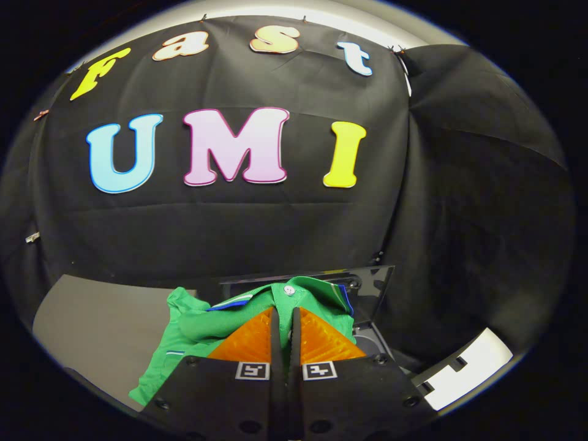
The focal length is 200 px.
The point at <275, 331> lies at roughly 10.0 cm from the camera.
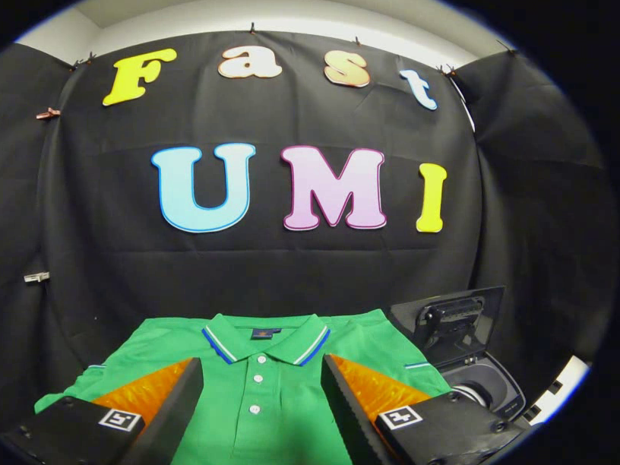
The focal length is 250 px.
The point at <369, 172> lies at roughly 86.1 cm from the camera.
